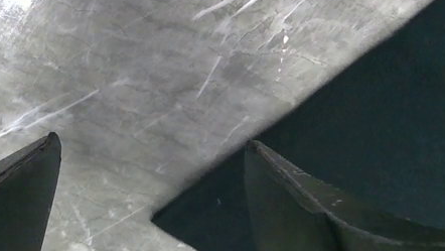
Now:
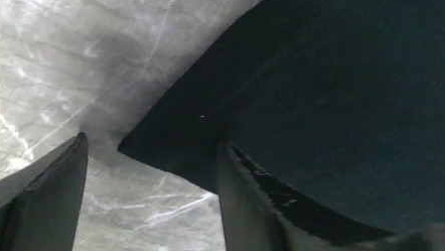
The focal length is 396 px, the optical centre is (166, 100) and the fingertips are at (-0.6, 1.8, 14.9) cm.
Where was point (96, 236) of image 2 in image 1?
out of view
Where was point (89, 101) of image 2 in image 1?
[148, 203]
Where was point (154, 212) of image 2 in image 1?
out of view
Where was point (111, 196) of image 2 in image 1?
out of view
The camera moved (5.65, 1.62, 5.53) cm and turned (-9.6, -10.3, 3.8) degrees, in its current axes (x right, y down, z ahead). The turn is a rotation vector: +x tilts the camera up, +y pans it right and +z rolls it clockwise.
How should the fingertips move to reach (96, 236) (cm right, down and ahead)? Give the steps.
Match in image 1: out of view, so can't triangulate
Estimated depth ≈ 18.7 cm
Right of the camera = (x - centre x) · depth / focal length = (96 - 166) · 18.7 / 396 = -3.3 cm
Down from the camera = (y - centre y) · depth / focal length = (236 - 100) · 18.7 / 396 = 6.4 cm
Offset = (right, down, depth) - fingertips = (-3.3, 6.4, 18.7) - (-0.6, 1.8, 14.9) = (-2.7, 4.6, 3.8) cm
Between the fingers? no
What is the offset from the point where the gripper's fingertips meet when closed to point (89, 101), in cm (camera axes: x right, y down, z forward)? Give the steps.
Match in image 1: (148, 203)
Lens distortion: small
Corrected for the turn = (148, 203) rotated by (9.6, 10.3, -3.8) degrees = (224, 134)
Disparity in x = 224 - 89 = 135 px
Pixels from centre = 224 - 166 = 58 px
Depth = (focal length · move right - pixels from centre · move ahead) / disparity = (396 · 5.65 - 58 · 5.53) / 135 = (2237.4 - 320.74) / 135 = 1916.66 / 135 = 14.2 cm
Right of the camera = (x - centre x) · depth / focal length = (89 - 166) · 14.2 / 396 = -2.8 cm
Down from the camera = (y - centre y) · depth / focal length = (101 - 100) · 14.2 / 396 = 0.0 cm
Offset = (right, down, depth) - fingertips = (-2.8, 0.0, 14.2) - (-0.6, 1.8, 14.9) = (-2.2, -1.8, -0.7) cm
Between the fingers? maybe
